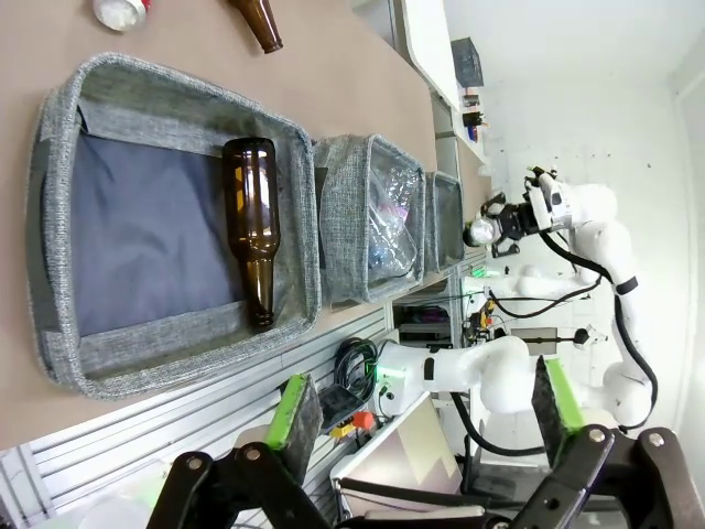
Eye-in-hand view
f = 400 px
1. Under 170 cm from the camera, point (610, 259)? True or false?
True
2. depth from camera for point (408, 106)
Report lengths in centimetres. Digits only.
94.4
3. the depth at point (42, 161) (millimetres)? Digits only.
206
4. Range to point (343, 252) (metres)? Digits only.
0.494
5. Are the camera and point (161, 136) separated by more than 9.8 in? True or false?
True
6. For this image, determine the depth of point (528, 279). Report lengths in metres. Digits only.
2.038
